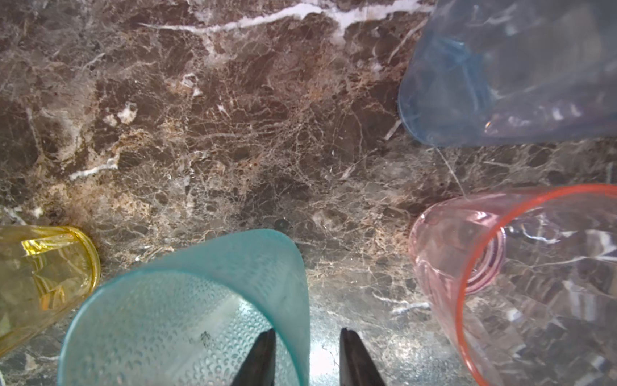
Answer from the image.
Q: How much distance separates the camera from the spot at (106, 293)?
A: 3 inches
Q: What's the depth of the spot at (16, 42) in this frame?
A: 8 inches
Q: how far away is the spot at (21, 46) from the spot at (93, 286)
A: 7 inches
